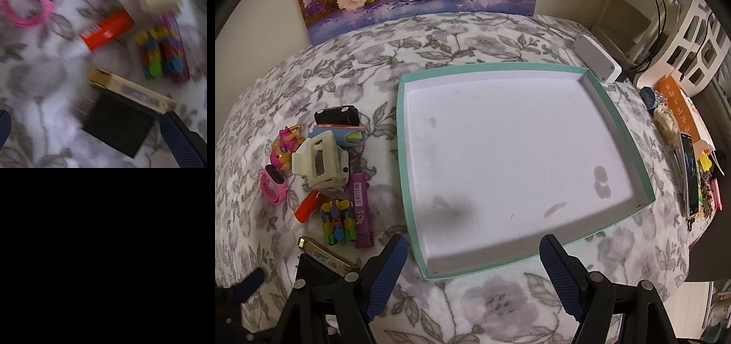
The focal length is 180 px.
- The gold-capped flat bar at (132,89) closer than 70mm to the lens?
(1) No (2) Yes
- 1
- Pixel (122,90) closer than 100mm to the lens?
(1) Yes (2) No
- 2
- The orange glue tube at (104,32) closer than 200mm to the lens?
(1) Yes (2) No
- 1
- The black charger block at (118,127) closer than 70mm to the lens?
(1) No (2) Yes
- 1
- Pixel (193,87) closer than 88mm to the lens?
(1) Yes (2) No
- 2
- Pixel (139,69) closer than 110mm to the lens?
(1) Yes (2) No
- 2
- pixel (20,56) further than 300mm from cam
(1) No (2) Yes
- 1
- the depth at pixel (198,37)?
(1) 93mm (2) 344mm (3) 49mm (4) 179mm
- 4
